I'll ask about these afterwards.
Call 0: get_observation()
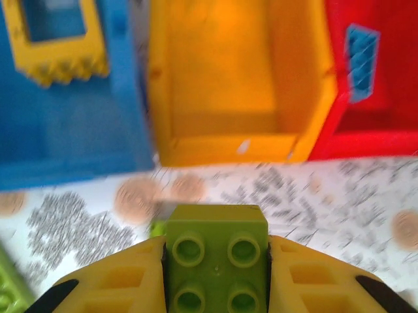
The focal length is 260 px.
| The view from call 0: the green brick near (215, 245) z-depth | 7.6 centimetres |
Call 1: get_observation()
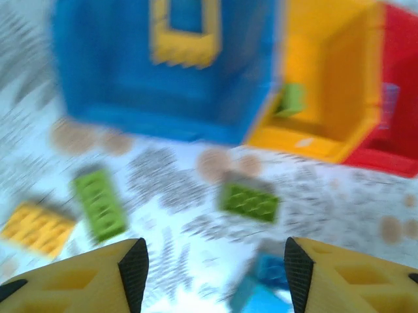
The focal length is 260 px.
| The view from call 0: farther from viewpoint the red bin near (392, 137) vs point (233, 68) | point (233, 68) |
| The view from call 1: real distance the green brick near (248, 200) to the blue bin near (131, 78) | 17.7 centimetres |
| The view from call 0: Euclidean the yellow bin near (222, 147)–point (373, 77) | 18.7 centimetres |
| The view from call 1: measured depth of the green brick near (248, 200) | 26.6 centimetres |
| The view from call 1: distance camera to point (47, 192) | 23.6 centimetres |
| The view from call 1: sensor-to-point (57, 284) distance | 6.4 centimetres |
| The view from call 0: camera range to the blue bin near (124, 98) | 12.1 centimetres |
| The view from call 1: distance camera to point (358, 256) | 7.2 centimetres |
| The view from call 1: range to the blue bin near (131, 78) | 26.5 centimetres |
